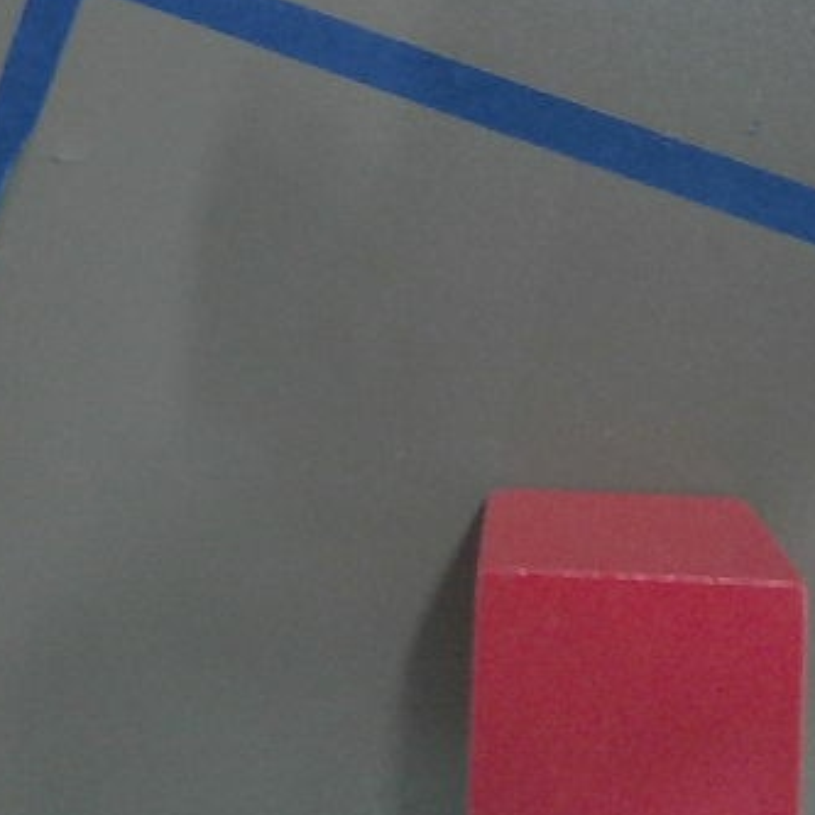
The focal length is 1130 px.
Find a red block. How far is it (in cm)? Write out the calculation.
Location: (642, 617)
Endpoints: (476, 660), (801, 670)
Size in pixels = √((801 − 476)² + (670 − 660)²) = 325 px
Actual size ≈ 4.8 cm
Depth = focal length × actual size / size in pixels = 1130 × 4.8 / 325 = 16.7 cm
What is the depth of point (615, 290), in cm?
21.5
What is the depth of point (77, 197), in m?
0.217
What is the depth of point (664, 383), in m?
0.215
